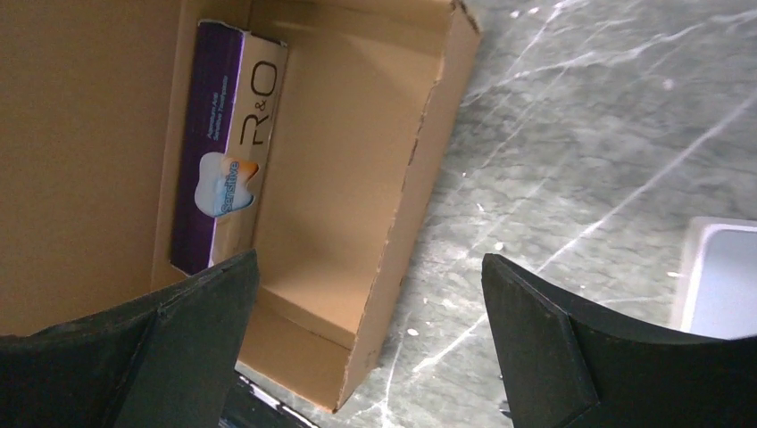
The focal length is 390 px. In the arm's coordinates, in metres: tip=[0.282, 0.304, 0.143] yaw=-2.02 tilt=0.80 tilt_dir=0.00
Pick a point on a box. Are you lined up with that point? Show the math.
Box: at (240, 60)
Where the gripper would land, going straight down: (455, 211)
Gap right in the picture: about -0.131 m
Gap up in the picture: about 0.099 m
Picture right, in the arm's axes = (cos(yaw), sin(yaw)) = (cos(-2.02), sin(-2.02)) = (-0.434, -0.901)
Picture up, in the arm's axes = (-sin(yaw), cos(yaw)) = (0.901, -0.434)
Move = gap right * picture right + gap up * picture up = -0.131 * (-0.434, -0.901) + 0.099 * (0.901, -0.434) = (0.146, 0.075) m
Target = tip + move = (0.282, 0.304) + (0.146, 0.075) = (0.428, 0.379) m
Length of the move = sqrt(0.146^2 + 0.075^2) = 0.164 m
Lined up (within 0.02 m)? 0.164 >= 0.02, so no
